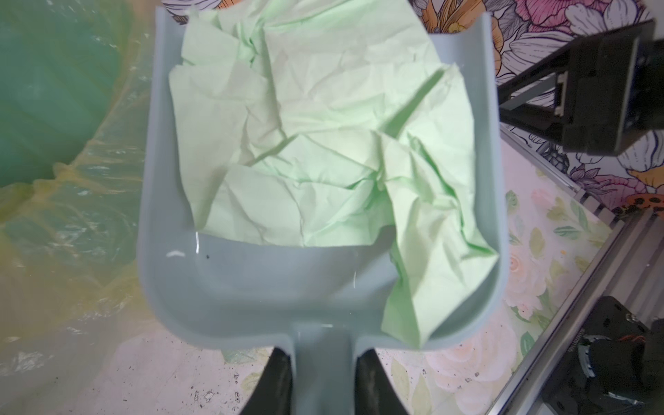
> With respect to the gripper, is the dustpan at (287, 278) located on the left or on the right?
Left, I think.
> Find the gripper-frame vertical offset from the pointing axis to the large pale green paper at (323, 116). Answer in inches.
Move the gripper 3.0in up.
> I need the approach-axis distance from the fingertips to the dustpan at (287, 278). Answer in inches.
0.4in or so.
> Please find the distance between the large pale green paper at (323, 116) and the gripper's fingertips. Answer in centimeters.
I estimate 7.9cm.
